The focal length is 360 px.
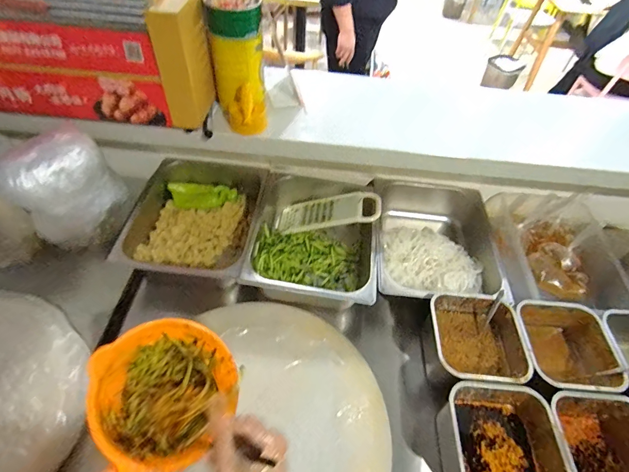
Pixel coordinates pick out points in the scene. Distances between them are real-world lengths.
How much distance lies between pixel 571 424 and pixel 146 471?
66.6 cm

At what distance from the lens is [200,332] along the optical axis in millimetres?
536

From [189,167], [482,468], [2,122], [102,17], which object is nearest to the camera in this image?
[482,468]

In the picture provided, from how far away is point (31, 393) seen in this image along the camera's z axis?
21.32 inches

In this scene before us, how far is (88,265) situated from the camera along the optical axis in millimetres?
782

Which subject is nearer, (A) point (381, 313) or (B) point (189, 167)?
(A) point (381, 313)

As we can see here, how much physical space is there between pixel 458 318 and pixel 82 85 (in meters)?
0.816

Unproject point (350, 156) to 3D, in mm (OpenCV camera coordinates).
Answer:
(79, -172, 777)

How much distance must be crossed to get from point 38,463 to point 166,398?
211mm

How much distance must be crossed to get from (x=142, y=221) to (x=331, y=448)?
586 millimetres

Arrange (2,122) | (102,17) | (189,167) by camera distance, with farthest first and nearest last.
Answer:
1. (189,167)
2. (2,122)
3. (102,17)

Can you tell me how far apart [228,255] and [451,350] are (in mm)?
513

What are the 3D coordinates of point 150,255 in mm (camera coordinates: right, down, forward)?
(-342, 40, 754)

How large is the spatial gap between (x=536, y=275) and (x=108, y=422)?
0.876 metres

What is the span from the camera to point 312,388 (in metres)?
0.641

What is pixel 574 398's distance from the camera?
22.57 inches

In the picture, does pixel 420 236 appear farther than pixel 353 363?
Yes

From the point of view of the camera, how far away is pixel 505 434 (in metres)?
0.578

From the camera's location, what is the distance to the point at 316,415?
0.612 m

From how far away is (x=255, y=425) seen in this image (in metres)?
0.392

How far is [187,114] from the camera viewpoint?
68.5cm

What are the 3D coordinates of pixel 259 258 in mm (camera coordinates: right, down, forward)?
(-121, 49, 792)

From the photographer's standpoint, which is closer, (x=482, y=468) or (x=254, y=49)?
(x=482, y=468)
